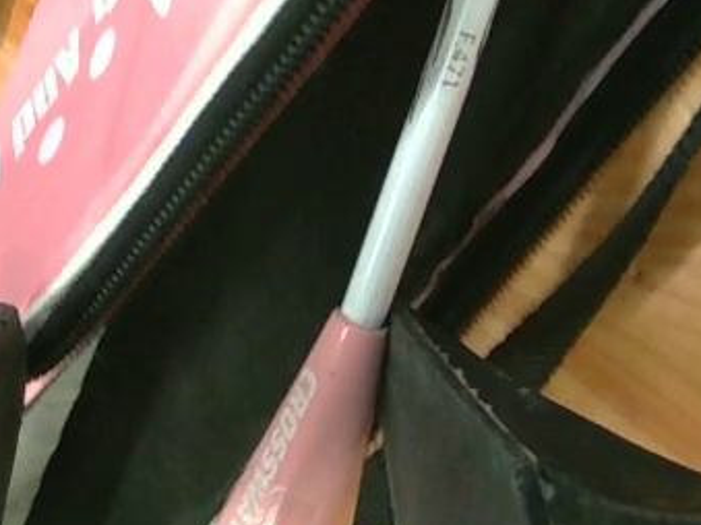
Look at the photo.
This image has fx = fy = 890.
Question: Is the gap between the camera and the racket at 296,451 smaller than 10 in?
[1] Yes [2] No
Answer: 1

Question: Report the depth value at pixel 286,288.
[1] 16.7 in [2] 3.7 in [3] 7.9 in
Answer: 3

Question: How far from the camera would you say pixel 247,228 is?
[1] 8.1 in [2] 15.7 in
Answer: 1

